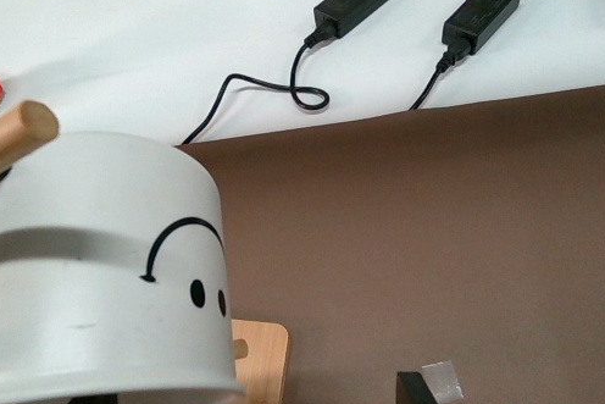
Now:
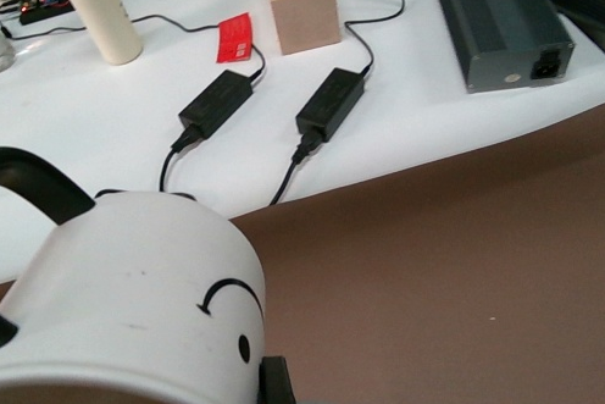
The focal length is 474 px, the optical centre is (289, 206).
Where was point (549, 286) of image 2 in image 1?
out of view
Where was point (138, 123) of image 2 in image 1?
[265, 16]
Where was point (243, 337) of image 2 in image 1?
moved
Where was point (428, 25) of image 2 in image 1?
out of view
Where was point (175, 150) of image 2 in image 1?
[307, 45]
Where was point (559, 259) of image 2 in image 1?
out of view
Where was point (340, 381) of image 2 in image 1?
[484, 291]
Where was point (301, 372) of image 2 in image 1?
[441, 277]
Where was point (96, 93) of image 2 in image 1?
out of view
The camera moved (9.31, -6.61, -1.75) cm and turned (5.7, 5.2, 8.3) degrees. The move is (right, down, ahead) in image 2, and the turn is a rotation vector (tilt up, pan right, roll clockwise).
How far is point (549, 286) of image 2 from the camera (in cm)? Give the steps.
Same point in image 1: out of view, so can't triangulate
Estimated depth ≈ 43.7 cm
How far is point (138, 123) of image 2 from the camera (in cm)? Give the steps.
Same point in image 1: (265, 16)
Lens distortion: small
With the camera's turn undone = (265, 16) rotated by (-5.7, -5.2, -8.3) degrees = (200, 75)
Shift in x = 200 - 138 = 62 px
Pixels from centre = 200 - 289 = -89 px
Depth = (focal length × move right - pixels from centre × move ahead) / shift = (474 × 9.31 - (-89) × (-1.75)) / 62 = (4412.94 - 155.75) / 62 = 4257.19 / 62 = 68.7 cm
